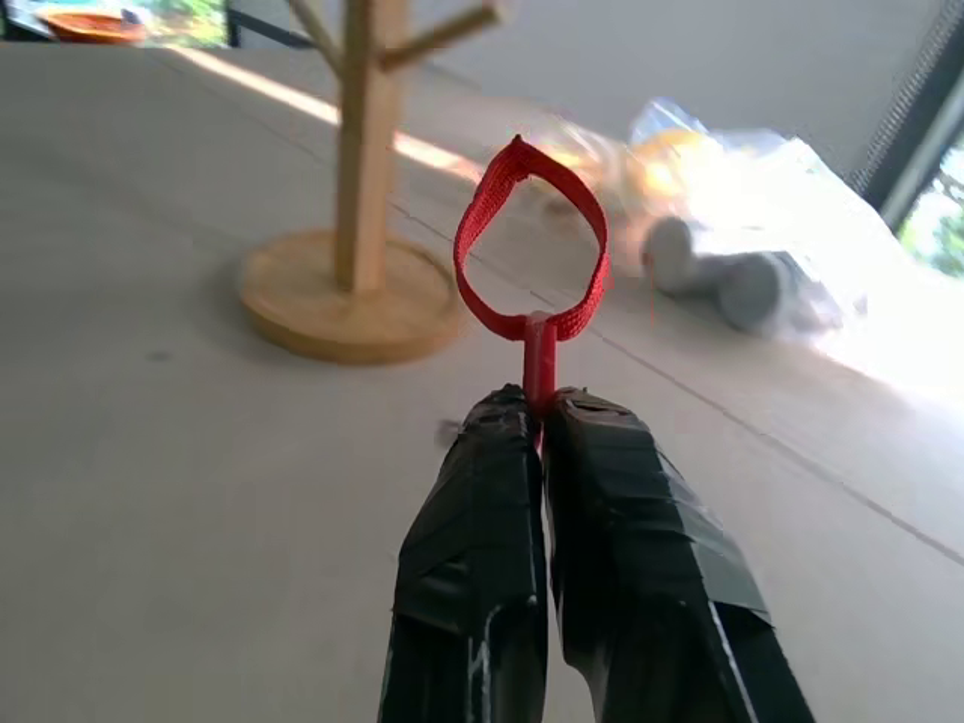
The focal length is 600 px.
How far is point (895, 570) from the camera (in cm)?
23.4
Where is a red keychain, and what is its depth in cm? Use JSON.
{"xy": [520, 161], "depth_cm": 11.1}
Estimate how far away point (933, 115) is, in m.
0.786
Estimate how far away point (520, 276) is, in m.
0.389
